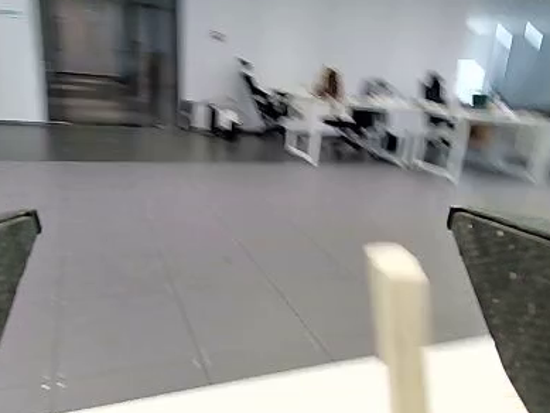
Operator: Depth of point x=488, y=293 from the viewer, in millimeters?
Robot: 84 mm
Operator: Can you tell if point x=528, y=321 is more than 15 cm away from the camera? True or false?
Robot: False
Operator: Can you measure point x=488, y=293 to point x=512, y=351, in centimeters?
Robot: 1.1 cm
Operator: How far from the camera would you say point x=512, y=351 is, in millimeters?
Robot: 77 mm
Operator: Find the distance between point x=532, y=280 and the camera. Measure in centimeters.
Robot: 7.1 cm
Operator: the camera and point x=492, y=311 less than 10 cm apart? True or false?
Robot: True
